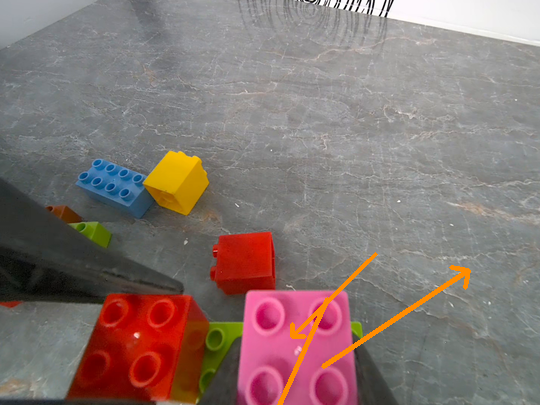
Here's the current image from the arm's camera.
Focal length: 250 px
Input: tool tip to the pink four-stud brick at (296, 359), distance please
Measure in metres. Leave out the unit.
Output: 0.029
